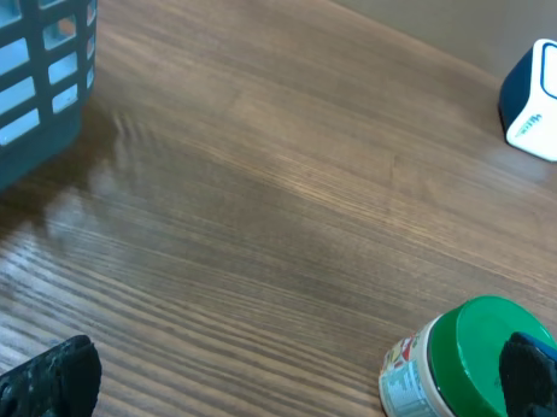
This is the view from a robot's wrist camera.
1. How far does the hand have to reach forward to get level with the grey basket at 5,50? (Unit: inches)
I'd say 4.7 inches.
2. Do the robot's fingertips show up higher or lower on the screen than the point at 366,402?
In the picture, the robot's fingertips appear higher than the point at 366,402.
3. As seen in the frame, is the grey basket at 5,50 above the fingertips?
Yes.
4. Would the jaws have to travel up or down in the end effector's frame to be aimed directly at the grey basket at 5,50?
The gripper should go up.
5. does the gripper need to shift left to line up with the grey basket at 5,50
Yes
